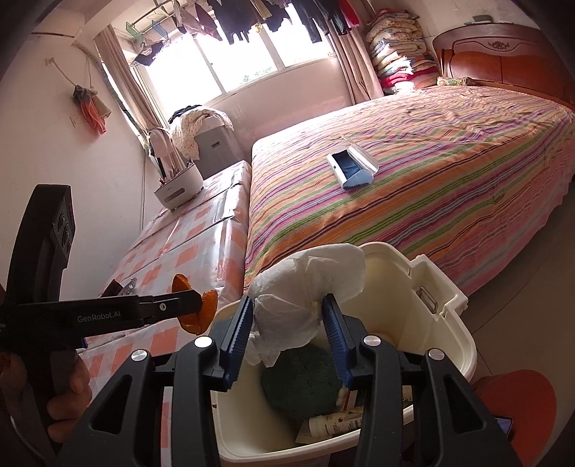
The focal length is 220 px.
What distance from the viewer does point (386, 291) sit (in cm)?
22.6

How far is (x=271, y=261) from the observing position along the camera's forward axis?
0.309 meters

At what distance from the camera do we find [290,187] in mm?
448

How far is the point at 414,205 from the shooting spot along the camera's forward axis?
288mm

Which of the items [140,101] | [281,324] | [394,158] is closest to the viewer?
[281,324]

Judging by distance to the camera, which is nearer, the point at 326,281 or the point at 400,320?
the point at 326,281

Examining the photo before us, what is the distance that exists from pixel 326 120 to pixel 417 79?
1592mm

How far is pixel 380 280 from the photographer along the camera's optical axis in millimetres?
225

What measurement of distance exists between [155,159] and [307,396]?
1919mm

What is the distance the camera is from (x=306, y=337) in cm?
12.3

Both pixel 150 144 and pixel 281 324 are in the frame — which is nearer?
pixel 281 324

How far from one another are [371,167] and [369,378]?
31.7cm

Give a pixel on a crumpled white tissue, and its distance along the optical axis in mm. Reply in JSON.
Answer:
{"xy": [306, 287], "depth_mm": 120}

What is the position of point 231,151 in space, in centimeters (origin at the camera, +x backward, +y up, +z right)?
(-203.1, 93.3, -55.6)

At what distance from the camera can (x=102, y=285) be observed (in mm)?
718

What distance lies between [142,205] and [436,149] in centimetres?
152.6

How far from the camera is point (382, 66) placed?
1.768m

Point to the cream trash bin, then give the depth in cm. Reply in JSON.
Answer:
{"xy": [446, 298], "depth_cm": 14.4}

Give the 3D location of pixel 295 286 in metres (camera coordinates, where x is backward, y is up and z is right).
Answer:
(-0.120, -0.023, 0.004)
